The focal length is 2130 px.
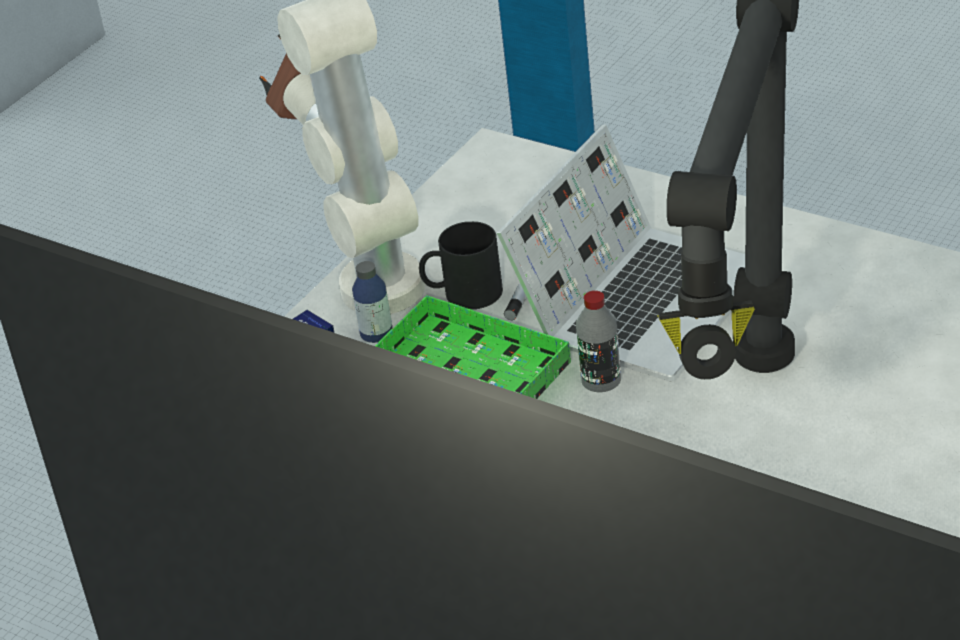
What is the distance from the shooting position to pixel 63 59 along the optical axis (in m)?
5.587

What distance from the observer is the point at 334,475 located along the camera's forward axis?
262.4cm

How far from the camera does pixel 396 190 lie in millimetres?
3295

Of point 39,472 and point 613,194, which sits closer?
point 613,194

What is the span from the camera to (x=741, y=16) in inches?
114.30

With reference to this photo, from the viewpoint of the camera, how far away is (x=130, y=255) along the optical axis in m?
4.887

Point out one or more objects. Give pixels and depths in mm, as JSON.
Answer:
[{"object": "mug", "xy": [467, 265], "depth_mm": 3304}]

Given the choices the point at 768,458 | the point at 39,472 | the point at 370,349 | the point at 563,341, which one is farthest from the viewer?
the point at 39,472

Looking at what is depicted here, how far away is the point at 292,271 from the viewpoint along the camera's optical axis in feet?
15.660

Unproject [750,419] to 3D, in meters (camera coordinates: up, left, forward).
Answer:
(-0.144, -0.392, 3.085)

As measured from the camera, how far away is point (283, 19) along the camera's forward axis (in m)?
3.151

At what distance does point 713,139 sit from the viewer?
2687mm

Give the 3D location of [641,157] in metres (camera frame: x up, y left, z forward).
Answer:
(0.381, -0.379, 4.987)

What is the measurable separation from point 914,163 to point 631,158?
2.134 feet

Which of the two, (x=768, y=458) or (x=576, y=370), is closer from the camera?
(x=768, y=458)

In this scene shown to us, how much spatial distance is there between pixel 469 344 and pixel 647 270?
316 millimetres

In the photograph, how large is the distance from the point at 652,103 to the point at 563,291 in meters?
1.962

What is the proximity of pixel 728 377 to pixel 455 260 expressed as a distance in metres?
0.466
